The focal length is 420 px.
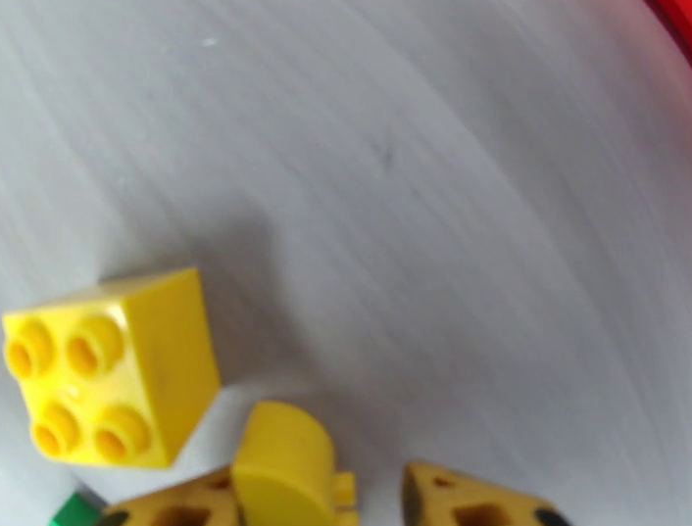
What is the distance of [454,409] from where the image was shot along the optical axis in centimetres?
9.9

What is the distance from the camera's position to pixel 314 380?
0.319 feet

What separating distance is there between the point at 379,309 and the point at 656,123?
0.344ft

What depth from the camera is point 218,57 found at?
0.287 feet

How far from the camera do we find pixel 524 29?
0.088 m

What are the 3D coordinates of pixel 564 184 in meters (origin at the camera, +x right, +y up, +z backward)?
(0.056, 0.021, -0.093)

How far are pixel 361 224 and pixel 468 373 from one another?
0.046m

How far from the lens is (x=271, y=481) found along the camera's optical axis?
0.065 m

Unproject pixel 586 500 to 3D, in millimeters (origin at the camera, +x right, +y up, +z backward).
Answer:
(87, -83, -106)

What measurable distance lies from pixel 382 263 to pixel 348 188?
1.9 cm

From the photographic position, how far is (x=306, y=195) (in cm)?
9.2

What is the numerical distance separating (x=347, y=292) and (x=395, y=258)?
0.014 meters

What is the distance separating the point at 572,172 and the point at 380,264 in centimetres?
5.7

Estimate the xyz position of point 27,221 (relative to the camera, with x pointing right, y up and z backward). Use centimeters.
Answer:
(-9.2, 1.3, -9.0)

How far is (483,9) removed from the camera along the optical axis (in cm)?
8.7

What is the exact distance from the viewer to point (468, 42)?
3.48 inches

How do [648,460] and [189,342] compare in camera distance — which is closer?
[189,342]

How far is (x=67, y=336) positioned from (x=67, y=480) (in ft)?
0.313

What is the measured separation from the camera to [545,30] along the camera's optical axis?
0.289 feet
